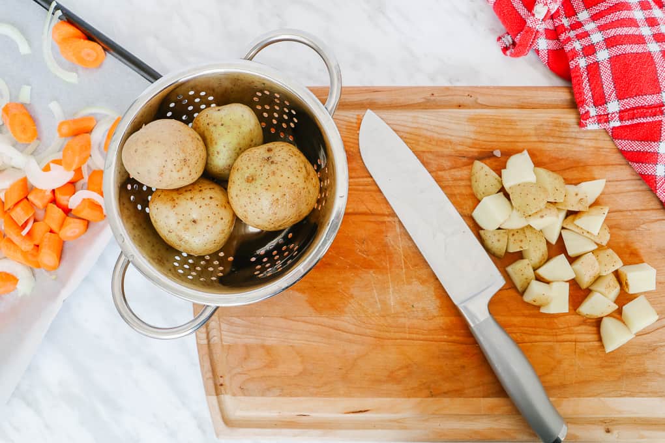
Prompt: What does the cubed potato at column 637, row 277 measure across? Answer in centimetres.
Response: 2.7 cm

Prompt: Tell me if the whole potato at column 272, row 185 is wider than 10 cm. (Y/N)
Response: N

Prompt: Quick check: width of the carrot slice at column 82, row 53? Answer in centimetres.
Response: 2.5 cm

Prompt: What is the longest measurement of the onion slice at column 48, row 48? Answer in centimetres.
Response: 7.7 cm

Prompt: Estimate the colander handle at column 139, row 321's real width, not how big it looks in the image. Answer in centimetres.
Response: 7.1 cm

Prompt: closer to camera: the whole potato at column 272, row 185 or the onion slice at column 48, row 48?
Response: the whole potato

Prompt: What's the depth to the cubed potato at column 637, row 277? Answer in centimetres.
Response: 57.4 cm

